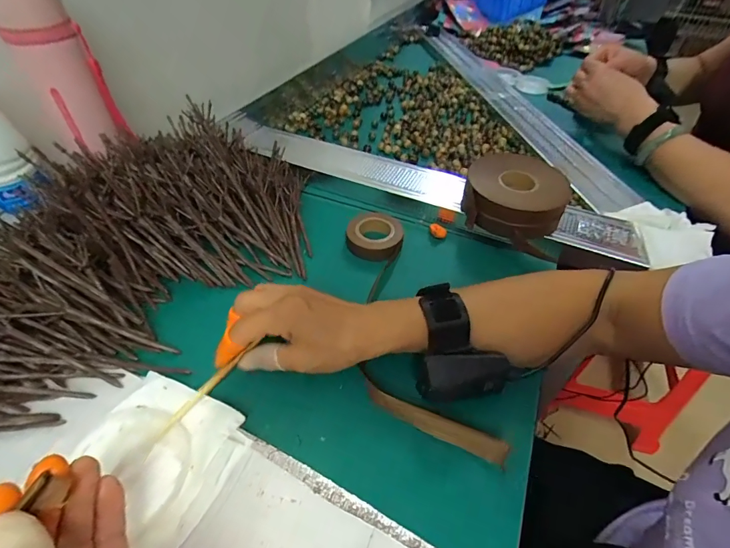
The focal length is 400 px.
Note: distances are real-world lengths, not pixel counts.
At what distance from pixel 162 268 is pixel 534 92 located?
2.405 feet

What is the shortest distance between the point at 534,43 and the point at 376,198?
0.662m

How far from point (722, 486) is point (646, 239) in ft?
0.926

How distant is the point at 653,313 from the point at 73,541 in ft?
1.309

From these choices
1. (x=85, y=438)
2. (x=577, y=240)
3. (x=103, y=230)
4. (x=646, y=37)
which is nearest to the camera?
(x=85, y=438)

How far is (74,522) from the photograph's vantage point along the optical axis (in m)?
0.201

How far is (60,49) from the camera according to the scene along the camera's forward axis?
391mm

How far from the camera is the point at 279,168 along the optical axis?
502 mm

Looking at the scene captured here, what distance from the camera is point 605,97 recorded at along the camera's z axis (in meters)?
0.579

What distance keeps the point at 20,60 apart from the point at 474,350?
498 mm

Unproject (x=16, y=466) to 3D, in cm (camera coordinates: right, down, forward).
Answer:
(-24.7, 13.6, 28.1)

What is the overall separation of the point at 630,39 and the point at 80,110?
3.941ft

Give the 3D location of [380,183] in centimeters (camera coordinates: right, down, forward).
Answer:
(1.9, -11.4, 49.7)

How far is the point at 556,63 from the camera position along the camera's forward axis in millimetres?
852

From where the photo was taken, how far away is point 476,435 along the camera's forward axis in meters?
0.295

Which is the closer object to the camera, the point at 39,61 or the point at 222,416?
the point at 222,416

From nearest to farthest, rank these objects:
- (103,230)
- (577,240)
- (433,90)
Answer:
(103,230)
(577,240)
(433,90)

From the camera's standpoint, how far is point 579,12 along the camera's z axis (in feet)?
3.186

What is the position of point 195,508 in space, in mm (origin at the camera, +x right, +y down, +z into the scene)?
(-113, 156, 264)

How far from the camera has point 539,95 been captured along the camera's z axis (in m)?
0.761

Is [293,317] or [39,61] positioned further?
[39,61]

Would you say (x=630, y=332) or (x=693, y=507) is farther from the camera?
(x=630, y=332)

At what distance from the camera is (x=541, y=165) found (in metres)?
0.463
